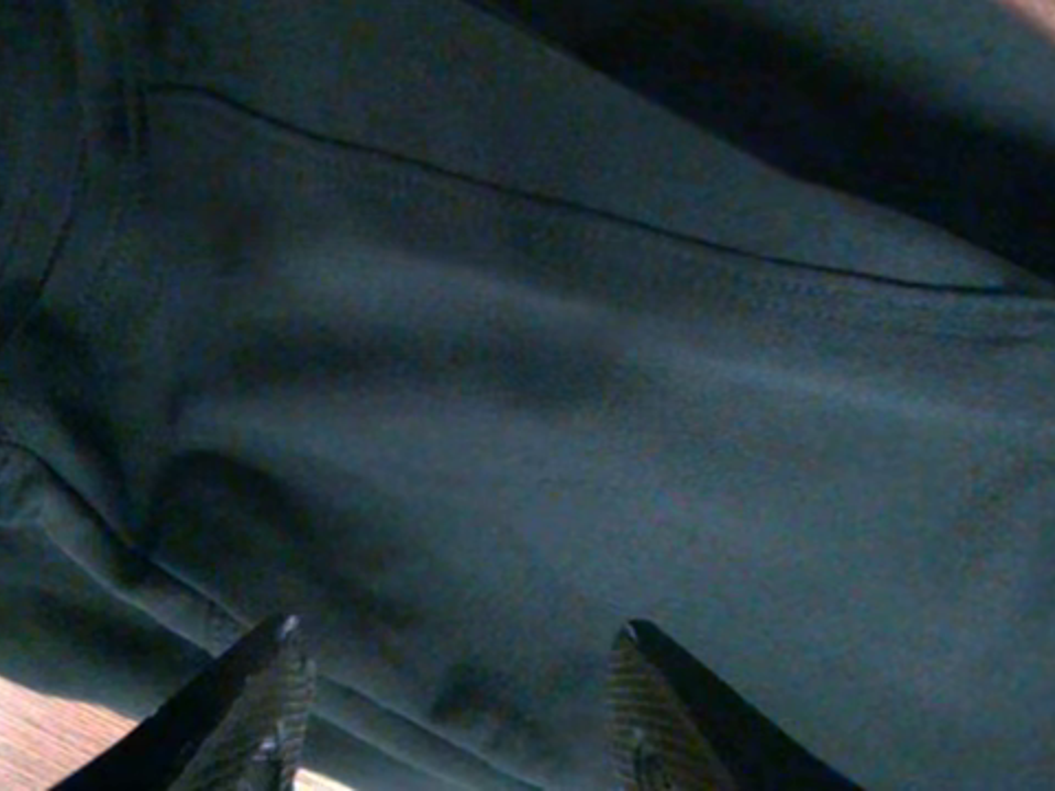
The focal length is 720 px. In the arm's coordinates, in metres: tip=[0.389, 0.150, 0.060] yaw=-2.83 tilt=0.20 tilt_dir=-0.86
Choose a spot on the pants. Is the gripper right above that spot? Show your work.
Pants: pixel (526, 374)
Spot straight below the gripper: (479, 475)
Offset right in the picture: about 0.010 m
Offset up in the picture: about 0.023 m
Picture right, in the arm's axes = (cos(yaw), sin(yaw)) = (cos(-2.83), sin(-2.83)) = (-0.952, -0.307)
Picture up, in the arm's axes = (-sin(yaw), cos(yaw)) = (0.307, -0.952)
Move = offset right * picture right + offset up * picture up = 0.010 * (-0.952, -0.307) + 0.023 * (0.307, -0.952) = (-0.002, -0.025) m
Target = tip + move = (0.389, 0.150) + (-0.002, -0.025) = (0.387, 0.125) m
Distance to move = sqrt((-0.002)^2 + (-0.025)^2) = 0.025 m
Lined up (within 0.02 m)? 0.025 >= 0.02, so no
